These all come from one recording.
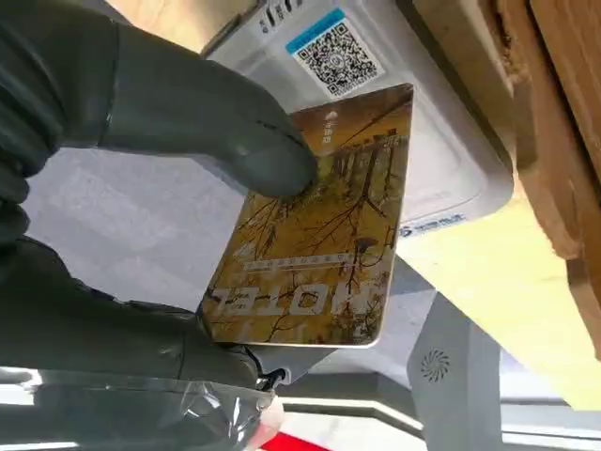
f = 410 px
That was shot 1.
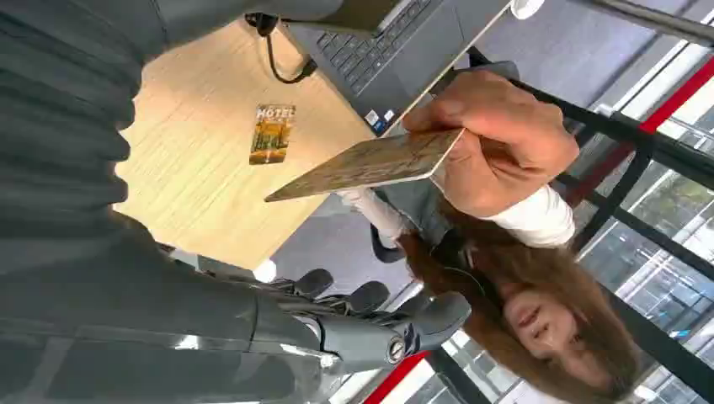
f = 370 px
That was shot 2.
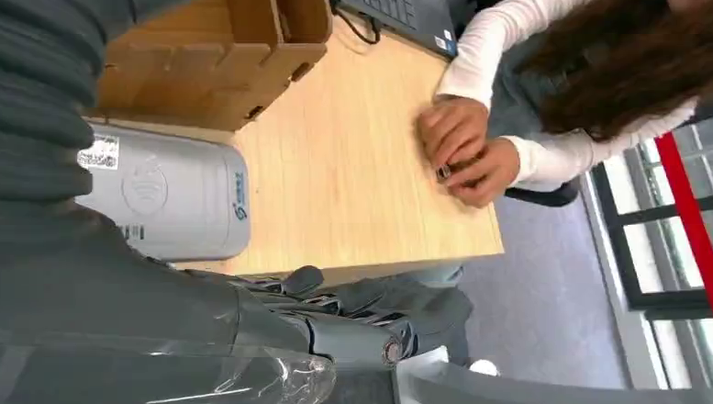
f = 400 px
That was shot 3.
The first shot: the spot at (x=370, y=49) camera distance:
0.123 m.
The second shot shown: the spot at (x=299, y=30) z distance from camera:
0.395 m.
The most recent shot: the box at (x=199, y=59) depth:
0.229 m.
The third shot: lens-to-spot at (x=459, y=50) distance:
0.622 m.
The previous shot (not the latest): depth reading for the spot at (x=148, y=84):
0.346 m.
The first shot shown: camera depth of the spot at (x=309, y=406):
3.670 m.
